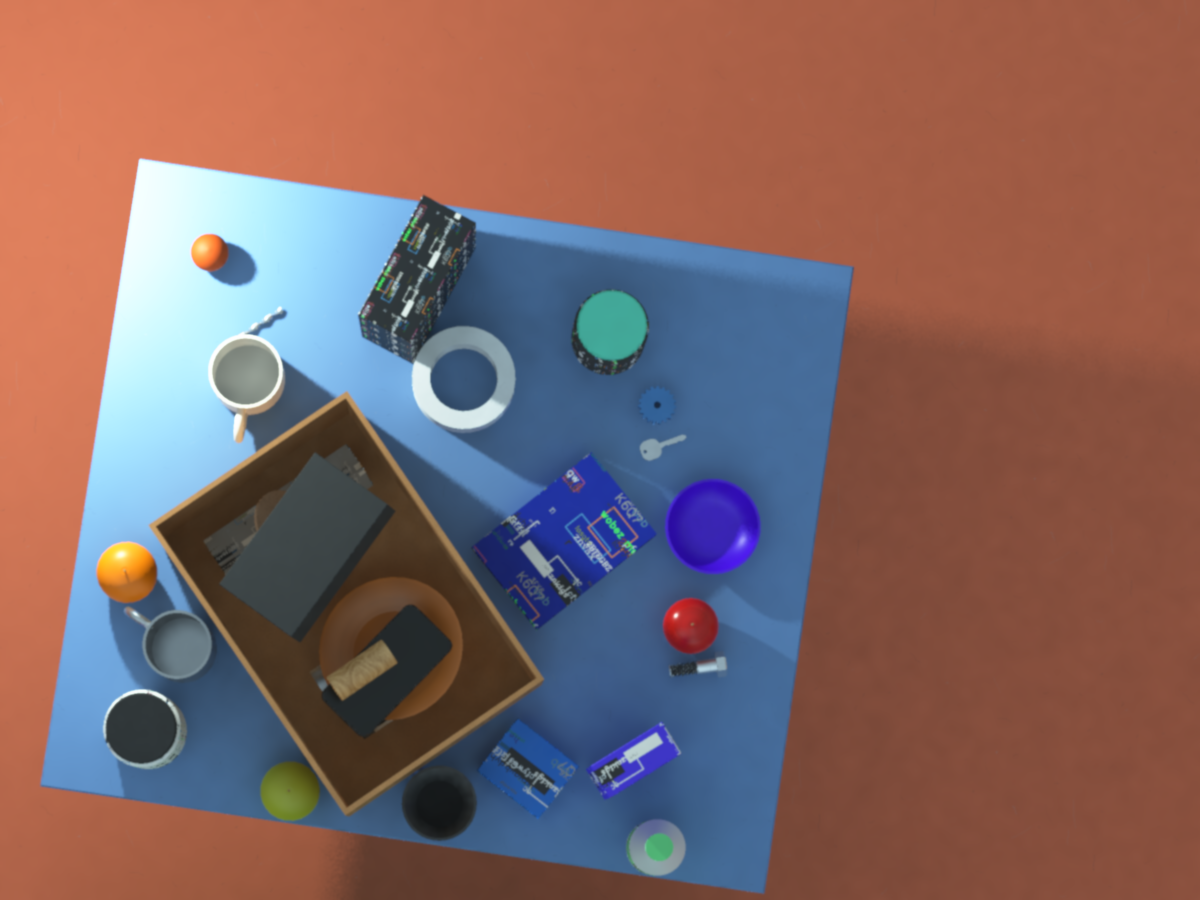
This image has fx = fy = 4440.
The vector from the box near x=633, y=761 to the surface at x=71, y=46 has a length of 5 feet.
From the lens, the surface at x=315, y=710 is about 16 feet away.
The depth of the cup near x=439, y=803 is 16 feet.
In camera coordinates, the surface at x=564, y=868 has a depth of 18 feet.
